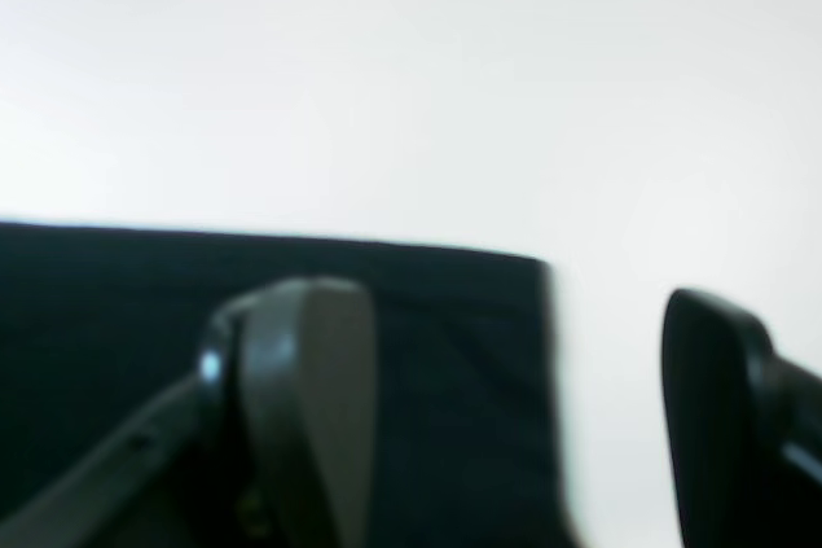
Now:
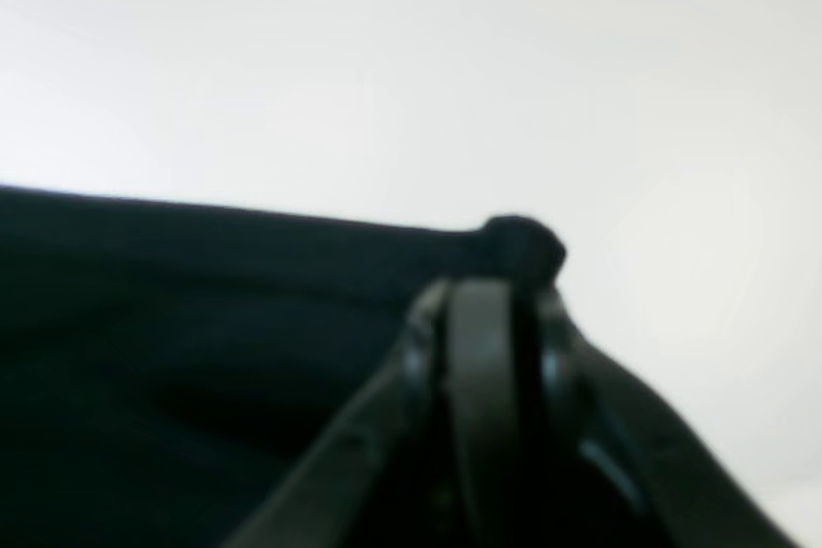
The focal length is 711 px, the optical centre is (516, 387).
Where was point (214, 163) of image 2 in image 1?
[145, 168]
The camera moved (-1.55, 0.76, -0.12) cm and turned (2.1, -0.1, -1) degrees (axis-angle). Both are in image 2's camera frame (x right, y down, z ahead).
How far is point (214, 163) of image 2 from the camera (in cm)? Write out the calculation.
Same point in image 1: (145, 168)
Lens distortion: small
Without the rotation = (145, 168) rotated by (-2.1, 0.1, 1) degrees = (154, 190)
Shift in x = 154 - 214 = -60 px
Pixels from centre = 154 - 516 = -362 px
Depth = (focal length × move right - pixels from centre × move ahead) / shift = (711 × (-1.55) - (-362) × (-0.12)) / (-60) = (-1102.05 - 43.44) / (-60) = -1145.49 / (-60) = 19.1 cm
